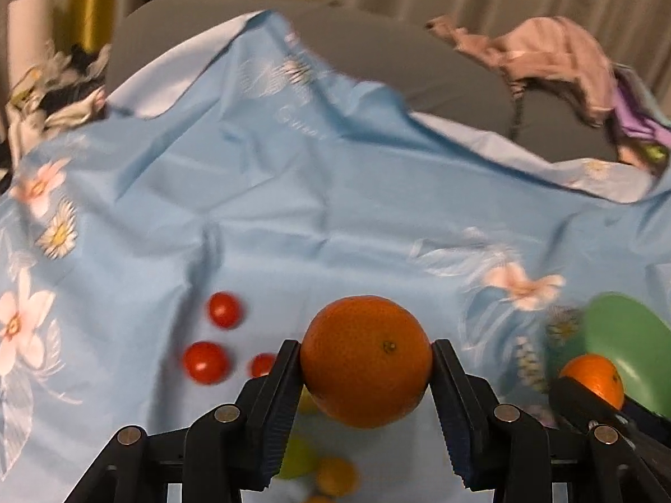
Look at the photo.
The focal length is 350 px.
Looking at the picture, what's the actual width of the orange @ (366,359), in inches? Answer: 1.6
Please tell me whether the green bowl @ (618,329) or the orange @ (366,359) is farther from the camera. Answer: green bowl
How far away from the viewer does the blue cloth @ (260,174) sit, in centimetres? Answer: 37.8
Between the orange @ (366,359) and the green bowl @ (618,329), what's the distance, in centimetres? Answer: 34.2
